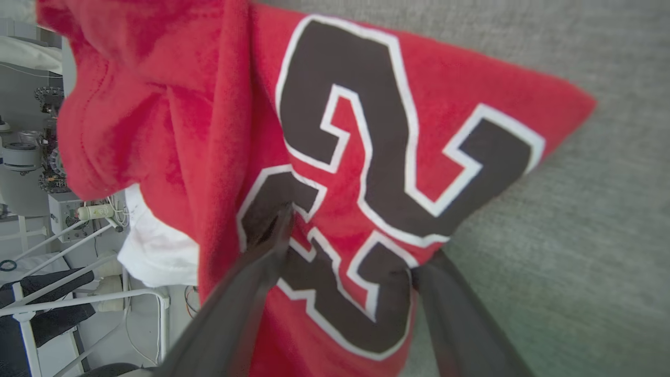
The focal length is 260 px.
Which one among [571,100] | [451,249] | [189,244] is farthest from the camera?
[189,244]

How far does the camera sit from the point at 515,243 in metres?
0.068

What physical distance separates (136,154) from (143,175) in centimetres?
1.2

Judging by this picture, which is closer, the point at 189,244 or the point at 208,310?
the point at 208,310

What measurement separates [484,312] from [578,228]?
0.099 ft

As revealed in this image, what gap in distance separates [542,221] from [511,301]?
0.084 feet

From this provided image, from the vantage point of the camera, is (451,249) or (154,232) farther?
(154,232)

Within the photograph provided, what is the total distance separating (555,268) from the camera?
0.209 feet

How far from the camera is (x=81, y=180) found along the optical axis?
153mm

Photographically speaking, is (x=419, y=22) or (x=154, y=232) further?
(x=154, y=232)

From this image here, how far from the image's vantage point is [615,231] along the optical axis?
0.056m

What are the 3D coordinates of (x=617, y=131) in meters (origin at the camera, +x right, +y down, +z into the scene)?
(0.061, -0.012, 0.052)

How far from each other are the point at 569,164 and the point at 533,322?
4.5cm

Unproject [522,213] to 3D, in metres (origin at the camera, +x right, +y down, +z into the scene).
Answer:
(0.049, 0.007, 0.065)

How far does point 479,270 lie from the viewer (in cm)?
7.5

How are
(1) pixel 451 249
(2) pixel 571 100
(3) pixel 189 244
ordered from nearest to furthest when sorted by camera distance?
(2) pixel 571 100
(1) pixel 451 249
(3) pixel 189 244

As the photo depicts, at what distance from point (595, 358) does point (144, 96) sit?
0.653 ft

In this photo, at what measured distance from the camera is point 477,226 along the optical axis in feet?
0.238

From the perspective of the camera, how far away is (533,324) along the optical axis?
0.070m

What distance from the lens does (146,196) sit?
141 mm

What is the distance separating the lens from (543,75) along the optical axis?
0.056 m

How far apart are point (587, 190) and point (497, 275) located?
0.031 meters

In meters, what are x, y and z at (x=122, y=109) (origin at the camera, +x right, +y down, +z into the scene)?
(-0.111, -0.042, 0.132)
